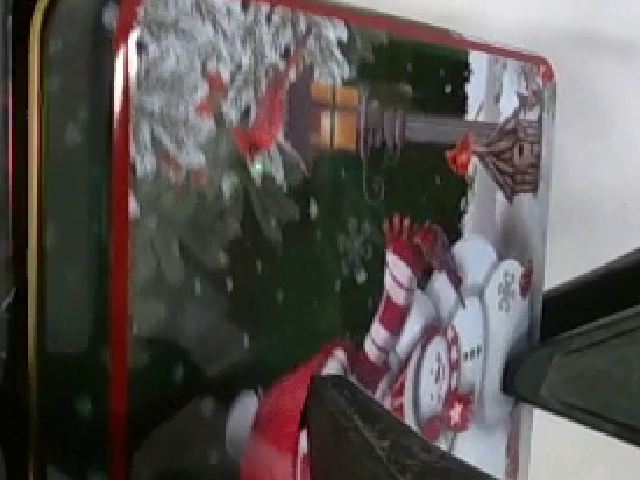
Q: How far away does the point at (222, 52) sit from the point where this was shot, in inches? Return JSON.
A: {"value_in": 5.8}
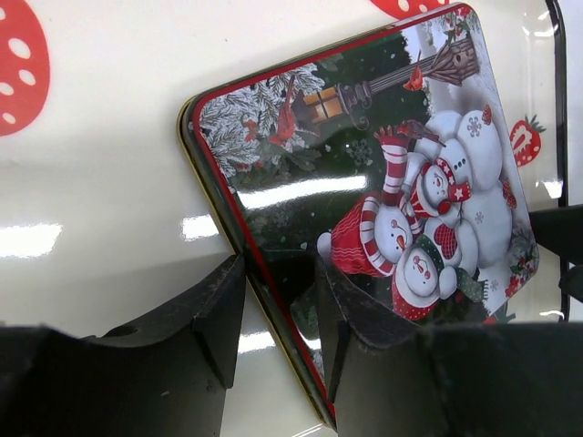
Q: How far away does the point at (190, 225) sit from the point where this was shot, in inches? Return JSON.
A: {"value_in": 5.5}
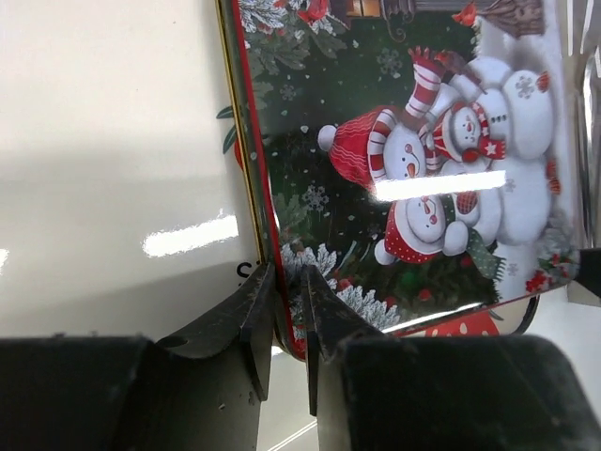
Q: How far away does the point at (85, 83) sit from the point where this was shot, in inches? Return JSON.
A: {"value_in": 4.7}
